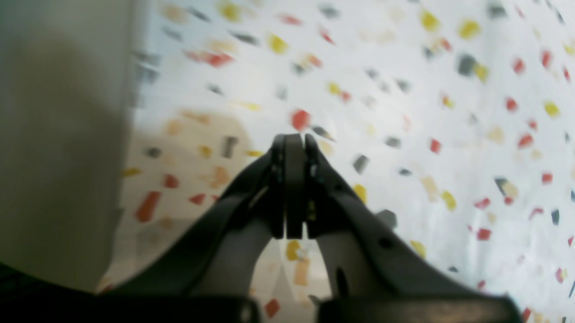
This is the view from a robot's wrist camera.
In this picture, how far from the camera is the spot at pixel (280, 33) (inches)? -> Close to 6.0 in.
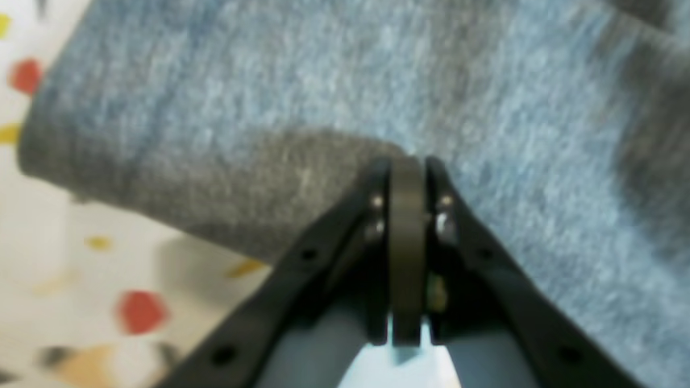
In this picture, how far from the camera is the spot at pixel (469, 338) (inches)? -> Close to 3.3 in.
